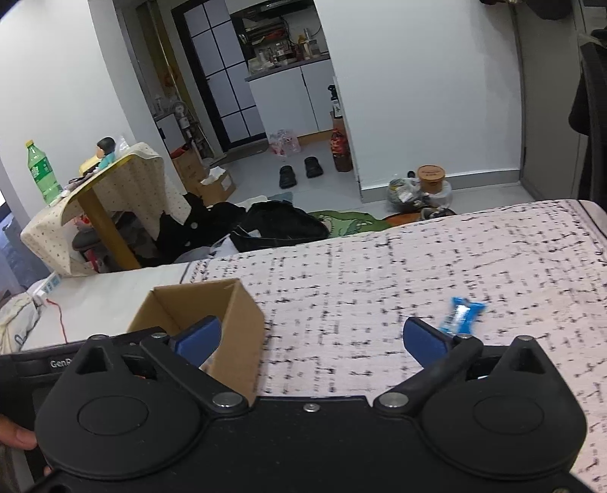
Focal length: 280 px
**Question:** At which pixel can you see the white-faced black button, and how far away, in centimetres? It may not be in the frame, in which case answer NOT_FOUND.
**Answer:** NOT_FOUND

